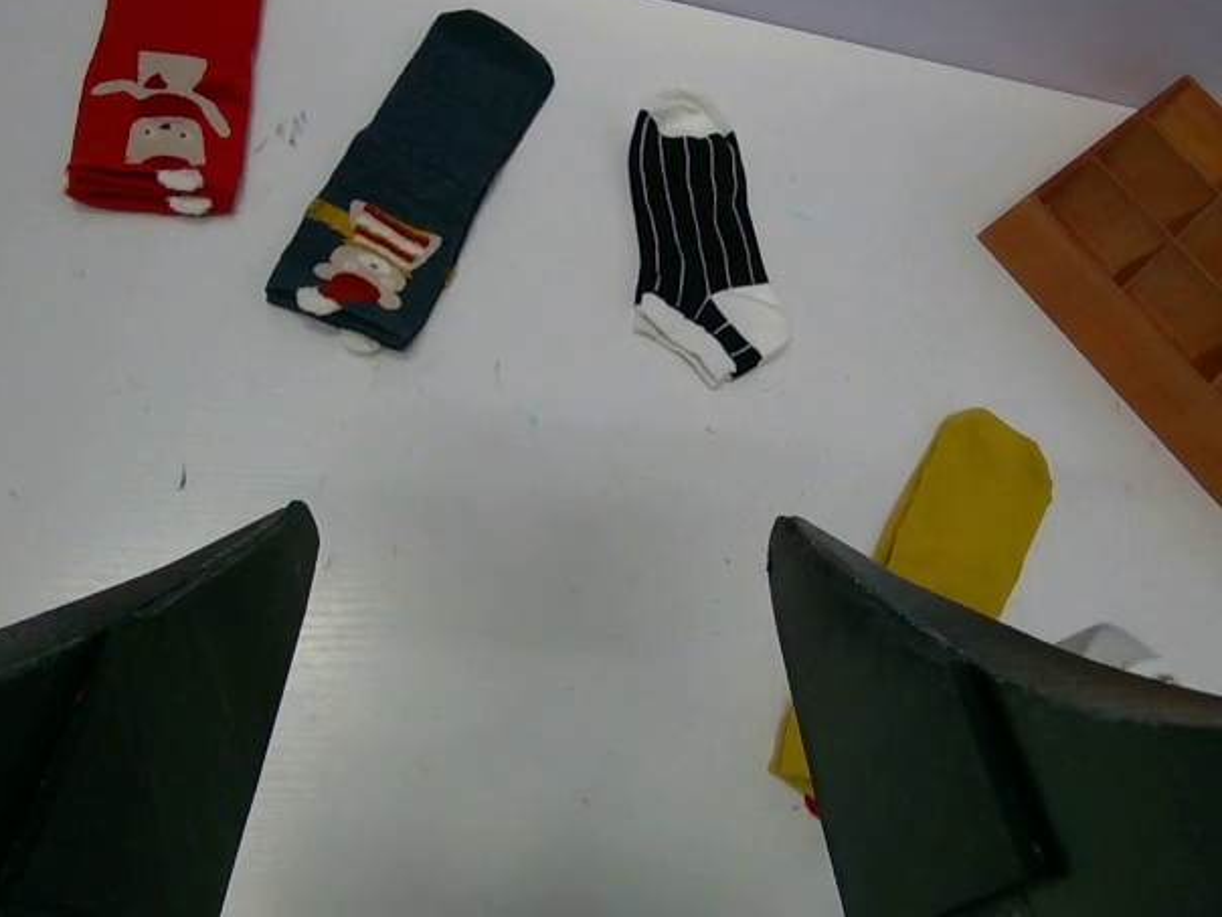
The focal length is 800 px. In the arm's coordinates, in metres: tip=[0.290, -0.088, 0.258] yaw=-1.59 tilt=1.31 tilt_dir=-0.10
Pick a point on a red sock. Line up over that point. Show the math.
Red sock: at (166, 77)
Spot straight below the gripper: (412, 680)
Error right in the picture ≈ -0.166 m
Error up in the picture ≈ 0.311 m
Picture right, in the arm's axes = (cos(yaw), sin(yaw)) = (cos(-1.59), sin(-1.59)) = (-0.019, -1.000)
Picture up, in the arm's axes = (-sin(yaw), cos(yaw)) = (1.000, -0.019)
Move = error right · picture right + error up · picture up = -0.166 · (-0.019, -1.000) + 0.311 · (1.000, -0.019) = (0.314, 0.160) m
Target = tip + move = (0.290, -0.088) + (0.314, 0.160) = (0.604, 0.072) m
Distance to move = √(0.314² + 0.160²) = 0.352 m
Already lined up (within 0.02 m)? 0.352 ≥ 0.02, so no
